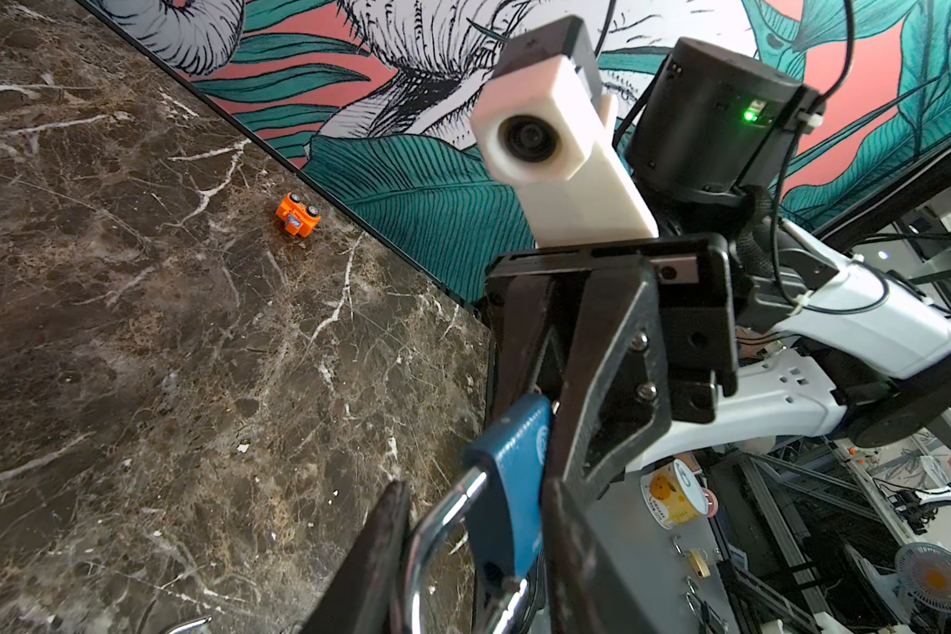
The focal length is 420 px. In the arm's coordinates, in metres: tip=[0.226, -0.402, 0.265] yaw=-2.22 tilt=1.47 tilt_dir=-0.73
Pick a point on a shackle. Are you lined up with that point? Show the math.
Shackle: at (424, 537)
Spot straight below the gripper: (463, 508)
Offset right in the picture ≈ -0.009 m
Offset up in the picture ≈ -0.008 m
Picture right, in the arm's axes = (cos(yaw), sin(yaw)) = (cos(-2.22), sin(-2.22)) = (-0.605, -0.797)
Picture up, in the arm's axes = (-sin(yaw), cos(yaw)) = (0.797, -0.605)
Move = offset right × picture right + offset up × picture up = -0.009 × (-0.605, -0.797) + (-0.008) × (0.797, -0.605) = (-0.001, 0.012) m
Goal = tip + move = (0.226, -0.402) + (-0.001, 0.012) = (0.225, -0.390) m
Distance to move = √((-0.001)² + 0.012²) = 0.012 m
Lined up (within 0.02 m)? 0.012 < 0.02, so yes
